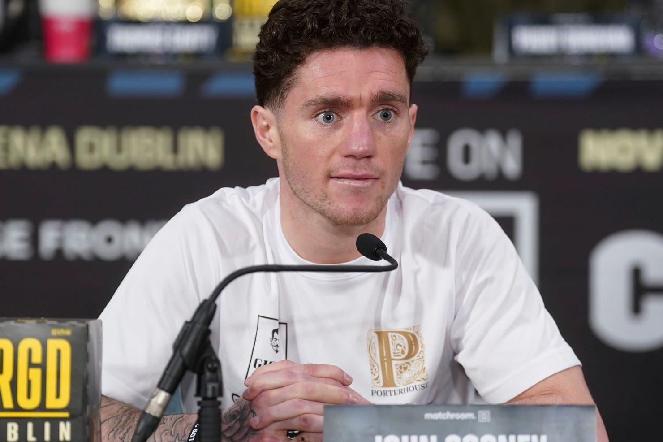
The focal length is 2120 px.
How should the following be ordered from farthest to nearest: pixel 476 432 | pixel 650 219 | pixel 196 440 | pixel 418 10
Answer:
1. pixel 418 10
2. pixel 650 219
3. pixel 196 440
4. pixel 476 432

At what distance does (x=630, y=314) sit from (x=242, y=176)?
106cm

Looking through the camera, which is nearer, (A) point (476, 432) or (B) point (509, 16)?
(A) point (476, 432)

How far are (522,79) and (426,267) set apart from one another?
1.88 m

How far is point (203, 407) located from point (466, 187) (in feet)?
10.2

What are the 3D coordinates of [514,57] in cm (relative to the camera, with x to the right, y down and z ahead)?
(48, -43, 555)

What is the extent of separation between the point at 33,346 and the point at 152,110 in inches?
124

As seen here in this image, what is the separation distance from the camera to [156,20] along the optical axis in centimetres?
578

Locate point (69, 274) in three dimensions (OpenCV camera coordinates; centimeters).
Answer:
(-68, 14, 549)

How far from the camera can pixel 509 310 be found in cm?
355

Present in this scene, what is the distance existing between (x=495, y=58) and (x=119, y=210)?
3.49 ft

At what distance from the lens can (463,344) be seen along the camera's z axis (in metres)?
3.59

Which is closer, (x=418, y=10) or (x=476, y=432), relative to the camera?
(x=476, y=432)

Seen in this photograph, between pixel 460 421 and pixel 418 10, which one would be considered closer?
pixel 460 421

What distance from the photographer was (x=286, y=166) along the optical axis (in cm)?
356

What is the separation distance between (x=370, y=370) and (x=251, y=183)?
206 cm

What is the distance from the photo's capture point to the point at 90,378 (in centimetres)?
248

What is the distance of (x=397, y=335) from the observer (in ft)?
11.7

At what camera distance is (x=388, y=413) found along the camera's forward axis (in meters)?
2.37

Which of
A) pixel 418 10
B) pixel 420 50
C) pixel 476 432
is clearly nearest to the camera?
pixel 476 432

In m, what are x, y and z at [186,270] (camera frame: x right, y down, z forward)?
(-0.24, 0.08, 3.57)

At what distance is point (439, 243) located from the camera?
12.2 ft

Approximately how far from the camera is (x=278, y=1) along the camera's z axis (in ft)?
11.3
